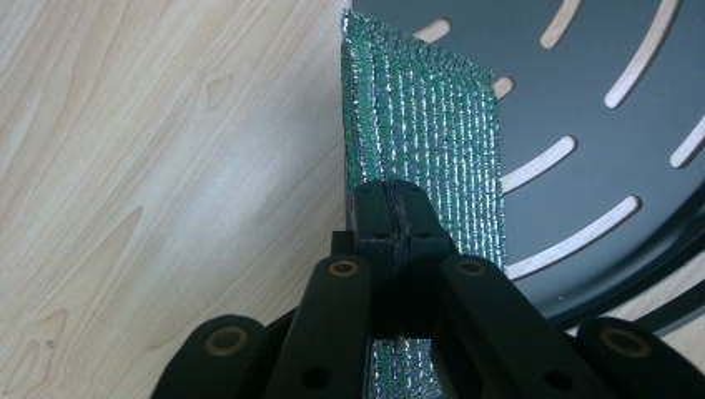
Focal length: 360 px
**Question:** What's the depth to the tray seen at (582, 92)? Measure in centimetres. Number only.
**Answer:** 16.7

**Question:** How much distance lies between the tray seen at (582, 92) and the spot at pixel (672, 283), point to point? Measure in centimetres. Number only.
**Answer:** 9.9

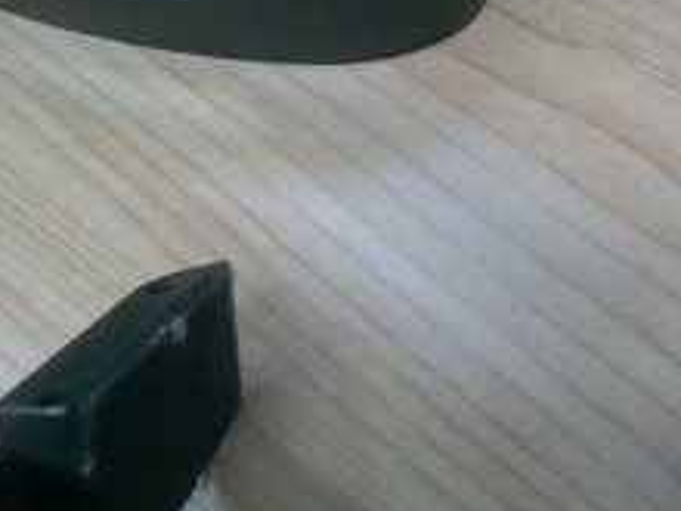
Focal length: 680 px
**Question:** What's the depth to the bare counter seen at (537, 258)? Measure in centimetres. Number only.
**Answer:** 14.2

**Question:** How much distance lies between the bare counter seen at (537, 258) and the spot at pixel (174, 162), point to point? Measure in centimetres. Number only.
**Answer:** 8.9

